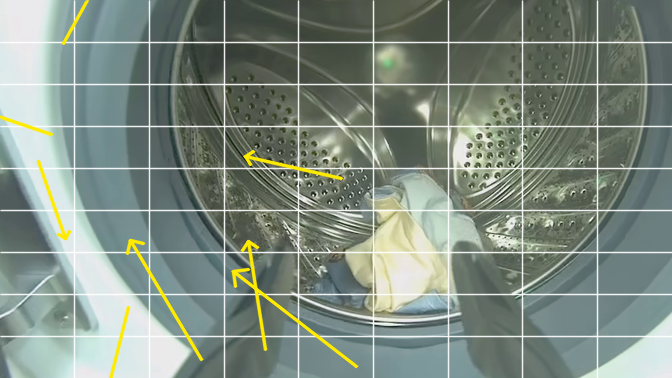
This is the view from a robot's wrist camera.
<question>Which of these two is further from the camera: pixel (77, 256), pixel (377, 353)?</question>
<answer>pixel (377, 353)</answer>
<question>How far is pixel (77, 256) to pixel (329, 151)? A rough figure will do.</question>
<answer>approx. 36 cm</answer>
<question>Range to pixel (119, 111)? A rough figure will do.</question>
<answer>approx. 18 cm</answer>
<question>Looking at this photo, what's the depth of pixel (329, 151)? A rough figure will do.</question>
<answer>approx. 55 cm</answer>
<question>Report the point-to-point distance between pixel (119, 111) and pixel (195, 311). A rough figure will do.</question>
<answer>approx. 12 cm</answer>
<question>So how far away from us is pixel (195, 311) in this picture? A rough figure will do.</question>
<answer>approx. 24 cm</answer>
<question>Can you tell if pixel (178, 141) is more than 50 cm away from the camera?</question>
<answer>no</answer>
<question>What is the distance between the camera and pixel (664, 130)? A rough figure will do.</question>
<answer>approx. 20 cm</answer>
